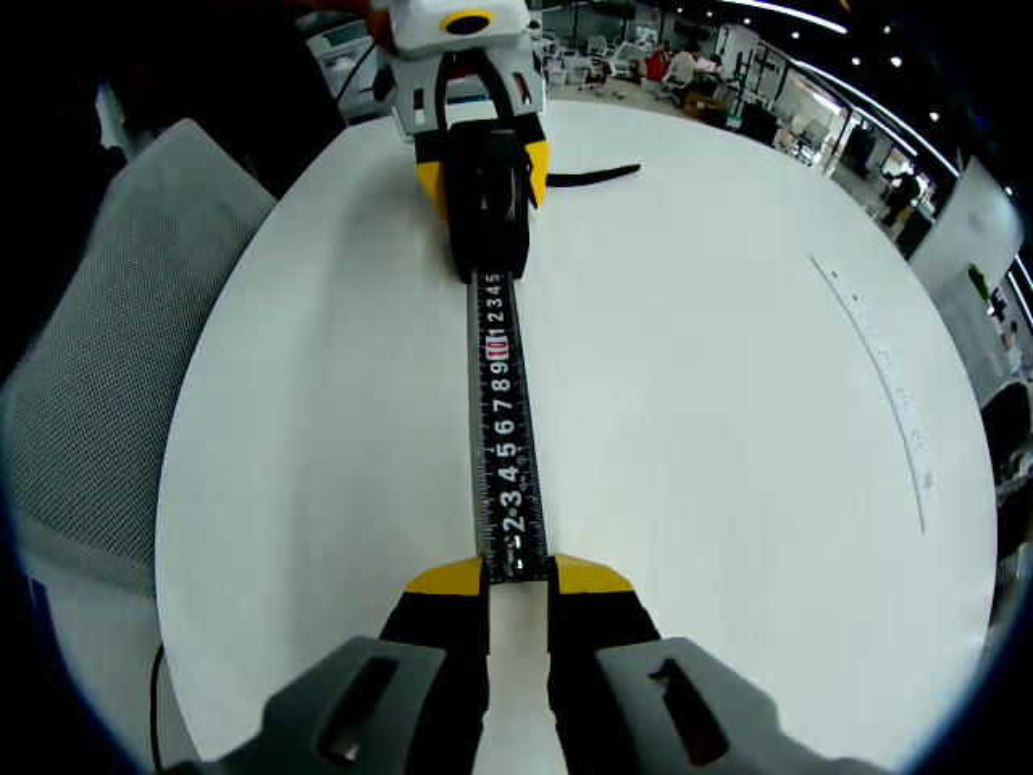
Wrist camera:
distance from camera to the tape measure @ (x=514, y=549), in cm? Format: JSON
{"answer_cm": 11.1}
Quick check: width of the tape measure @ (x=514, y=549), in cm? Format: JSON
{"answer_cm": 2.1}
